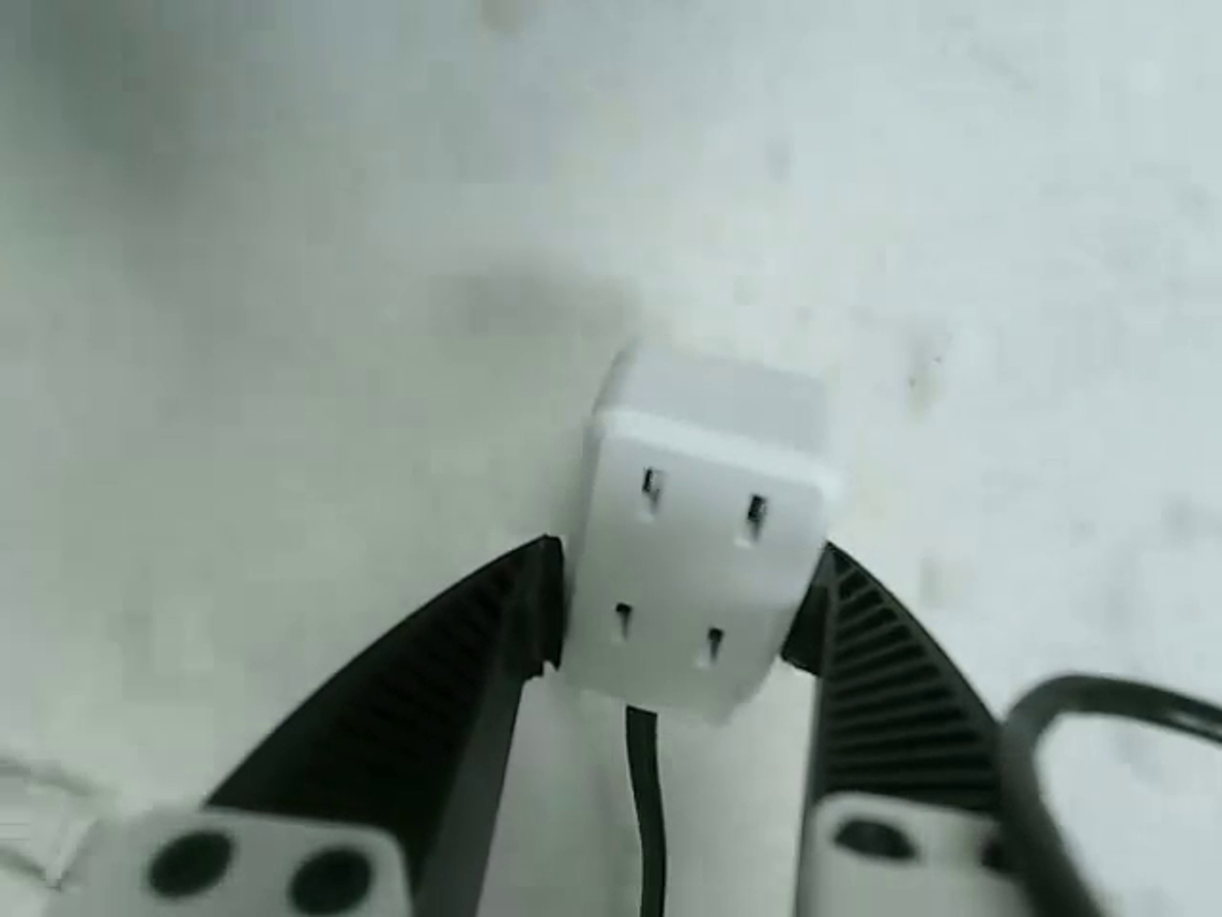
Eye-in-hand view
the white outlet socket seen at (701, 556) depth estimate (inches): 4.6
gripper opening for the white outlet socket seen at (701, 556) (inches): 1.3
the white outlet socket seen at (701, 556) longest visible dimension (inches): 2.1
